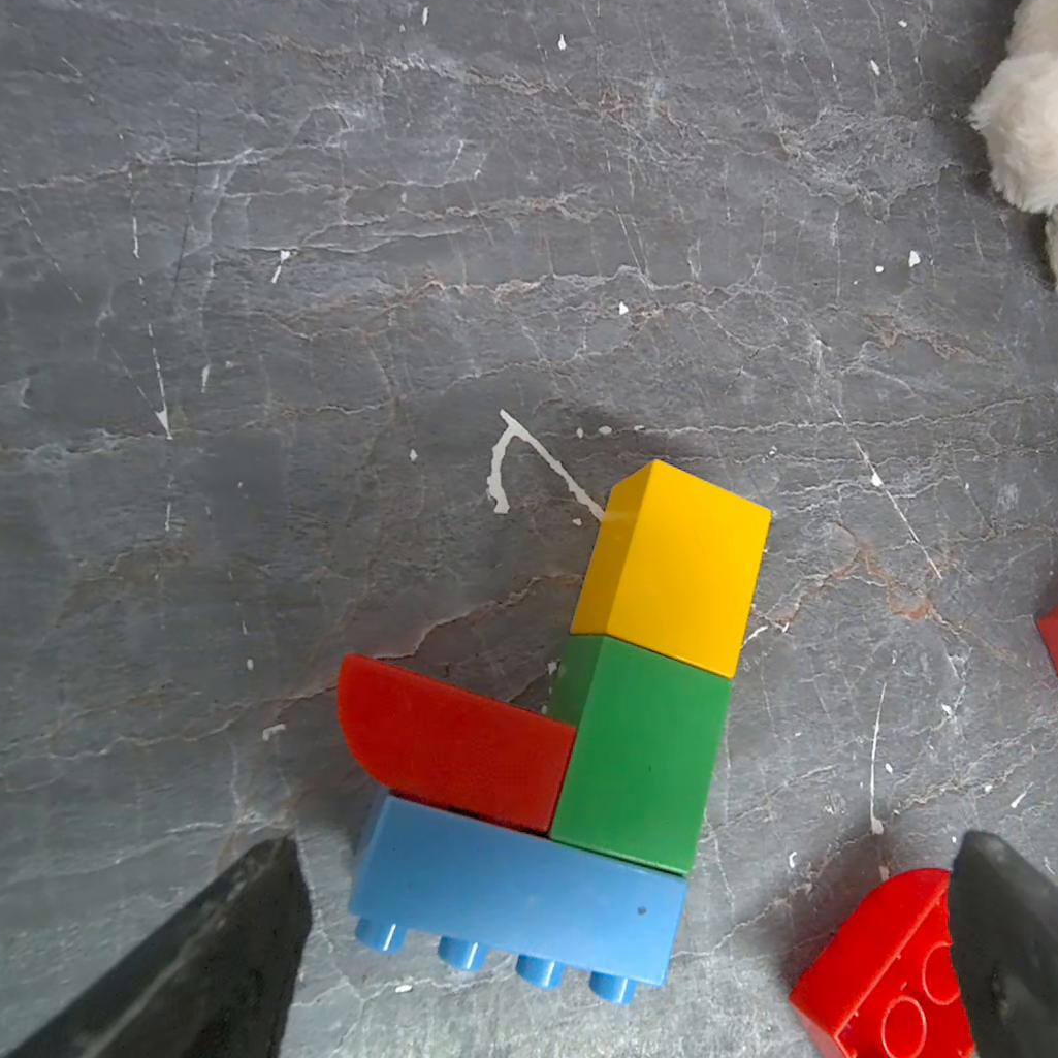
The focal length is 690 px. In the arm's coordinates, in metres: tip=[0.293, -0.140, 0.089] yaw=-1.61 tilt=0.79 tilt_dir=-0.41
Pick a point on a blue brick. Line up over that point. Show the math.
Blue brick: at (516, 898)
Spot straight below the gripper: (548, 825)
Offset right in the image ~ -0.006 m
Offset up in the image ~ -0.012 m
Image right, in the arm's axes = (cos(yaw), sin(yaw)) = (cos(-1.61), sin(-1.61)) = (-0.039, -0.999)
Image up, in the arm's axes = (-sin(yaw), cos(yaw)) = (0.999, -0.039)
Move = offset right * image right + offset up * image up = -0.006 * (-0.039, -0.999) + (-0.012) * (0.999, -0.039) = (-0.012, 0.006) m
Target = tip + move = (0.293, -0.140) + (-0.012, 0.006) = (0.281, -0.134) m
Distance to move = sqrt((-0.012)**2 + 0.006**2) = 0.013 m
Lined up before the move (within 0.02 m)? 0.013 < 0.02, so yes
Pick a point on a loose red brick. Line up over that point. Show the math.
Loose red brick: at (879, 997)
Spot straight below the gripper: (548, 825)
Offset right in the image ~ 0.086 m
Offset up in the image ~ -0.043 m
Image right, in the arm's axes = (cos(yaw), sin(yaw)) = (cos(-1.61), sin(-1.61)) = (-0.039, -0.999)
Image up, in the arm's axes = (-sin(yaw), cos(yaw)) = (0.999, -0.039)
Move = offset right * image right + offset up * image up = 0.086 * (-0.039, -0.999) + (-0.043) * (0.999, -0.039) = (-0.046, -0.084) m
Target = tip + move = (0.293, -0.140) + (-0.046, -0.084) = (0.247, -0.224) m
Distance to move = sqrt((-0.046)**2 + (-0.084)**2) = 0.096 m
Lined up before the move (within 0.02 m)? 0.096 >= 0.02, so no
